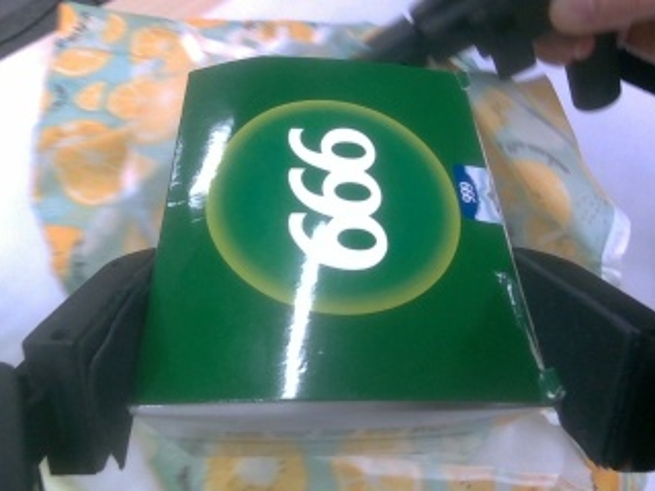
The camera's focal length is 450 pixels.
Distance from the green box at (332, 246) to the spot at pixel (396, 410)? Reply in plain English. It comes to 0.028 m.
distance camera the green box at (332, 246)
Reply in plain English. I'd say 0.078 m.
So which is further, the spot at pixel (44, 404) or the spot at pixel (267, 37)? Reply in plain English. the spot at pixel (267, 37)
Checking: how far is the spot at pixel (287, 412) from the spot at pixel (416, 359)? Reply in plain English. Roughly 0.022 m.
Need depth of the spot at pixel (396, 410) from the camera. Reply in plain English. Close to 0.070 m.
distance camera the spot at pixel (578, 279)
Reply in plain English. Around 0.079 m.
